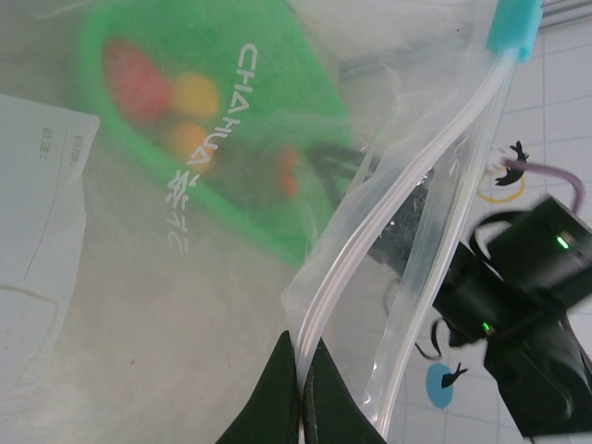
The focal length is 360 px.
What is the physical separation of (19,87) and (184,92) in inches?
5.67

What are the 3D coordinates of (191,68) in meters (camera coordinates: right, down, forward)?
(-0.109, -0.163, 0.380)

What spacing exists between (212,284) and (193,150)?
16.2 centimetres

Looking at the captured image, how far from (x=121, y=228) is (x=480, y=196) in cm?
61.6

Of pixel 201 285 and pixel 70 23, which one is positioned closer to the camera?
pixel 70 23

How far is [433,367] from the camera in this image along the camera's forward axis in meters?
0.696

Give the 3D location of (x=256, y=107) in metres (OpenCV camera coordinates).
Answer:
(-0.046, -0.140, 0.436)

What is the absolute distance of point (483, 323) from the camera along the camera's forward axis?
0.897 ft

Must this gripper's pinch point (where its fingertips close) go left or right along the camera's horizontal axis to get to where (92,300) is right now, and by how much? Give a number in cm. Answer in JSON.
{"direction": "left", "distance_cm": 18.2}

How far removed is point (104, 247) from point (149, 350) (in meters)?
0.117

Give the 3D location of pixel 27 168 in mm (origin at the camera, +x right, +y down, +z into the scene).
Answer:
(-209, -43, 281)

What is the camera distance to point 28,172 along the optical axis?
11.07 inches

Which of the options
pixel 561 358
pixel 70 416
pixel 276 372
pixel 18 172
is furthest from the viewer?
pixel 70 416

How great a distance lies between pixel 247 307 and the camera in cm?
49.8

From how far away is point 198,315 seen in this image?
0.424 meters

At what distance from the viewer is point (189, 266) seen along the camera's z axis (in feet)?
1.361

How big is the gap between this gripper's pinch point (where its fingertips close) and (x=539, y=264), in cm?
22.5

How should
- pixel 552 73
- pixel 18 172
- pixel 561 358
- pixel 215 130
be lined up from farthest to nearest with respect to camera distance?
1. pixel 552 73
2. pixel 215 130
3. pixel 18 172
4. pixel 561 358

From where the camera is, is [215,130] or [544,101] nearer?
[215,130]

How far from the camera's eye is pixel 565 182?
0.613m

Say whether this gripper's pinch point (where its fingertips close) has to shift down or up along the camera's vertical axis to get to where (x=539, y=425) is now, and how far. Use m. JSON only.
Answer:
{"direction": "down", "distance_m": 0.108}

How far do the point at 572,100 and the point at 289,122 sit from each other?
1.688 ft

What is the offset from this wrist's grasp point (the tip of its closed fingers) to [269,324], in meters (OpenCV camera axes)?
(-0.039, 0.117, 0.445)

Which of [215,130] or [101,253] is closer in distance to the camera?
[101,253]

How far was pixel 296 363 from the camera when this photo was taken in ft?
0.246

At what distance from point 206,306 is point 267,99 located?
26.2 cm

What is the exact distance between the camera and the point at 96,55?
0.321 metres
